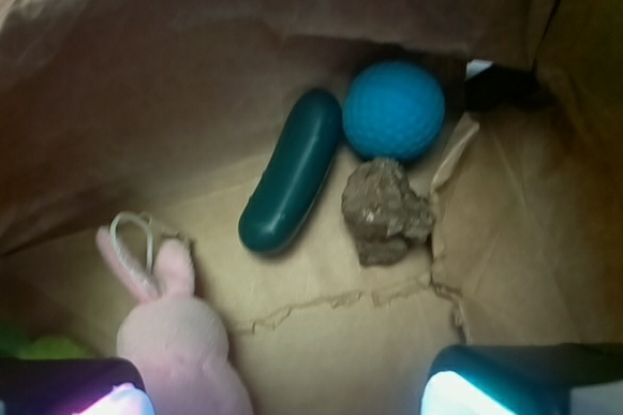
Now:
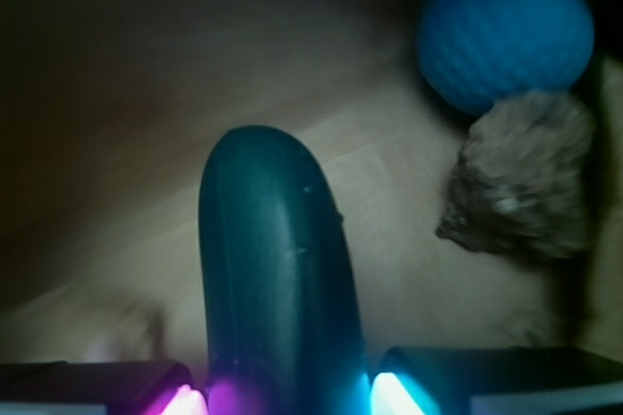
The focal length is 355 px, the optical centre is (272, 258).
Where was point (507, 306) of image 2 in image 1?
[421, 255]
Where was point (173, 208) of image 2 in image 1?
[208, 162]
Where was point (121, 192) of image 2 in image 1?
[177, 146]
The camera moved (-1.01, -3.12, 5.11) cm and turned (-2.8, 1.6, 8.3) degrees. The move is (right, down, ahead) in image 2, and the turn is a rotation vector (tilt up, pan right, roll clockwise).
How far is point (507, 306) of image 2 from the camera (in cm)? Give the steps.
Match in image 1: (421, 255)
Lens distortion: too large to triangulate
Estimated depth ≈ 9.8 cm
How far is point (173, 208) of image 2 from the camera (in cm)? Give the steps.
Match in image 1: (208, 162)
Lens distortion: small
Corrected for the turn = (208, 162) rotated by (2.8, -1.6, -8.3) degrees = (182, 154)
Parallax in y = 154 - 208 = -54 px
Pixels from centre = 154 - 258 = -104 px
Depth = (focal length · move down - pixels from centre · move ahead) / parallax = (355 · (-3.12) - (-104) · 5.11) / (-54) = (-1107.6 - (-531.44)) / (-54) = -576.16 / (-54) = 10.7 cm
